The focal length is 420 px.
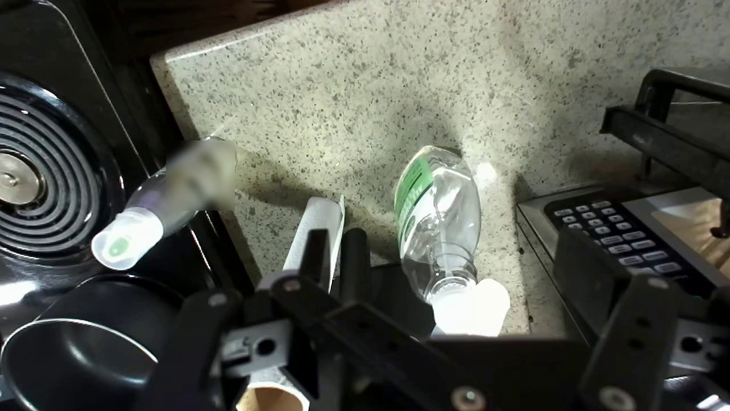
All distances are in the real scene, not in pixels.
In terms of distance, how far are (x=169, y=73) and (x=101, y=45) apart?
0.071m

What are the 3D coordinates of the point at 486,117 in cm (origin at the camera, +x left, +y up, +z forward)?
(-13.6, 10.1, 47.7)

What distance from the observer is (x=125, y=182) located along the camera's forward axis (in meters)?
0.466

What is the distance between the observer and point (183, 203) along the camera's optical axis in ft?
1.252

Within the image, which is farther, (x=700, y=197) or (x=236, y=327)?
(x=700, y=197)

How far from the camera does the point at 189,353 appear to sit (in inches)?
3.53

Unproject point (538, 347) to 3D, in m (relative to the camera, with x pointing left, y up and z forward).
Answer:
(-0.039, -0.032, 0.094)

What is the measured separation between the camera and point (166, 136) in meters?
0.472

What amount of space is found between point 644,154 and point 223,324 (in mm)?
426

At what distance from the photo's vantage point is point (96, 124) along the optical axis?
43.8 centimetres

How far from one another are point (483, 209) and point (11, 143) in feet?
1.746

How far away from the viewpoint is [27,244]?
49.7 cm

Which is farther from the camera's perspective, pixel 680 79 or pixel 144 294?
pixel 144 294

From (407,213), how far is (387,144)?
0.359ft

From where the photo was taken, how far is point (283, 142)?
496 millimetres

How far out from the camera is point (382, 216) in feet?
1.756

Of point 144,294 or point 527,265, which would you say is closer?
point 144,294

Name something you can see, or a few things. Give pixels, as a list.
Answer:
- roll (317, 224)
